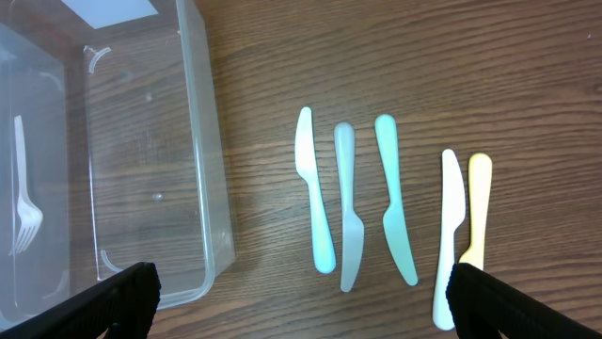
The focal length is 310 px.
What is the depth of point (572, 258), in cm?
29.2
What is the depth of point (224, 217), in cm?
31.6
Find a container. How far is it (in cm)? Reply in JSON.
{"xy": [107, 93], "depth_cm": 37.1}
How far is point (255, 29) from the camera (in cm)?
36.2
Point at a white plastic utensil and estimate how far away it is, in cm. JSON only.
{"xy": [343, 130], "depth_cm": 33.1}
